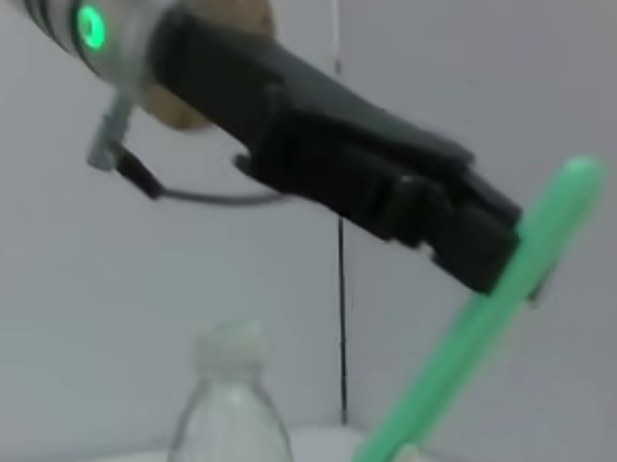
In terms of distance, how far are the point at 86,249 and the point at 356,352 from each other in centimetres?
25.8

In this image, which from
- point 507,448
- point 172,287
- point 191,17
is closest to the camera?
point 191,17

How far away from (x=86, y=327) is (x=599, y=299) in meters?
0.406

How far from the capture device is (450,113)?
95.3 centimetres

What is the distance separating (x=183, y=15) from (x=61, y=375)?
22.53 inches

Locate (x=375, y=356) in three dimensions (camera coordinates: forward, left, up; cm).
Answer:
(107.5, -5.7, -10.7)

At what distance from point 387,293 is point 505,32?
0.257 meters

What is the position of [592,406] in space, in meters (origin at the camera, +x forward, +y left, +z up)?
(0.838, -0.185, -0.115)

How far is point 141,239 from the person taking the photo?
1.021 meters

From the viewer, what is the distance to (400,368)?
1042mm

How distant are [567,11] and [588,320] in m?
0.200

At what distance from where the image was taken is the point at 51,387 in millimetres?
996

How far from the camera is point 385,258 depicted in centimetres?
104.7

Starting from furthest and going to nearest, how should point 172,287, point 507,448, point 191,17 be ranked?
point 172,287
point 507,448
point 191,17

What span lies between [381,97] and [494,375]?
249mm

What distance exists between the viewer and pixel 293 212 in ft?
3.551

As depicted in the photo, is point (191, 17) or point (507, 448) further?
point (507, 448)

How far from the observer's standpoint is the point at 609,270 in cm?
81.6

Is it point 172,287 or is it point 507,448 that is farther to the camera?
point 172,287

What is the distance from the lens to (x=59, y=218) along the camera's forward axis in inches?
38.87

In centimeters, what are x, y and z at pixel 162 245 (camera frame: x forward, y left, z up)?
(103.0, 12.0, -1.2)

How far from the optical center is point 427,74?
0.973 metres

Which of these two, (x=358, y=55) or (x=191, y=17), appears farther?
(x=358, y=55)
